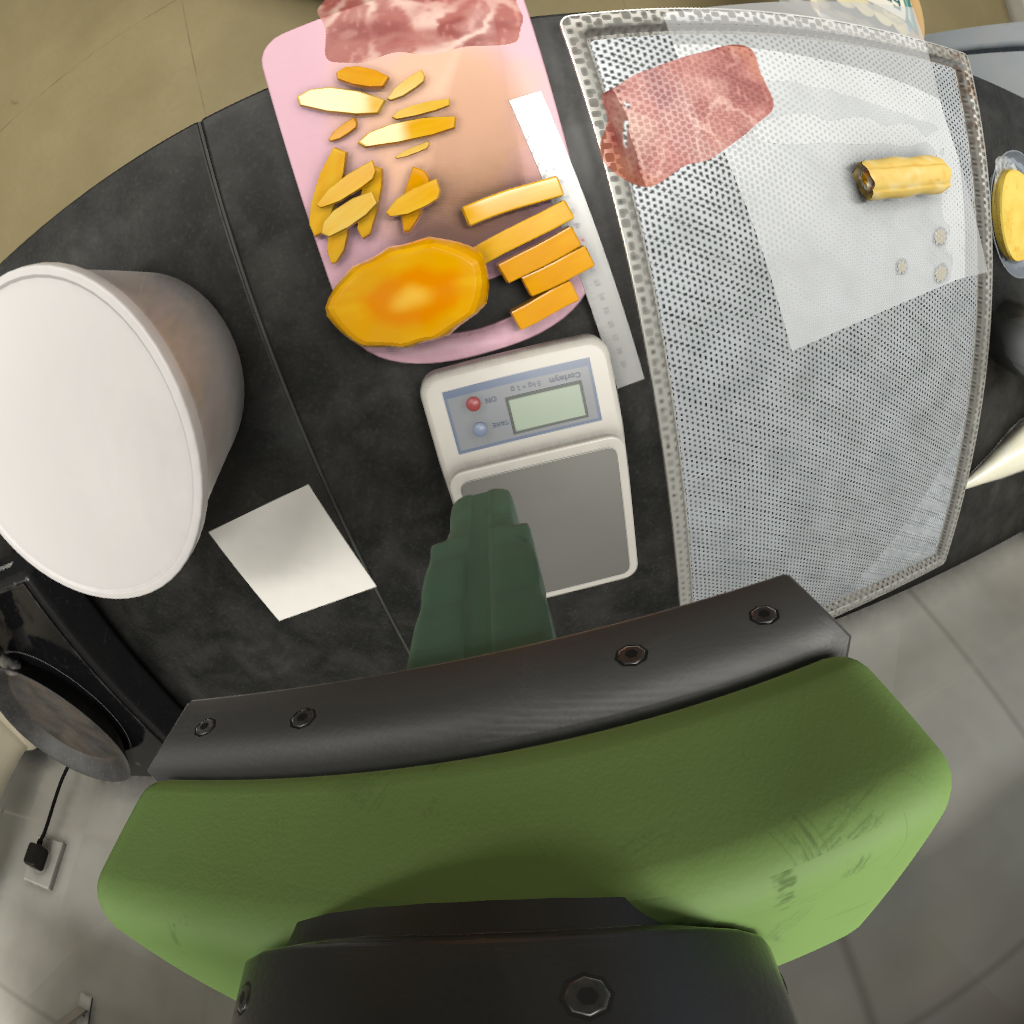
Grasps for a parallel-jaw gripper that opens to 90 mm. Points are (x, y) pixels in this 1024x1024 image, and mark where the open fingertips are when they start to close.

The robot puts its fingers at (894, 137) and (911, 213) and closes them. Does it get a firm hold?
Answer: Yes

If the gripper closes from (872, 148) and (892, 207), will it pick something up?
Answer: Yes

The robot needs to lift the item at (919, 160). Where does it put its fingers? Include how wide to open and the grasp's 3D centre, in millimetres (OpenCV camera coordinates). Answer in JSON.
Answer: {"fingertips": [[893, 143], [905, 208]], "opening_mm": 56, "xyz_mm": [312, -270, 253]}

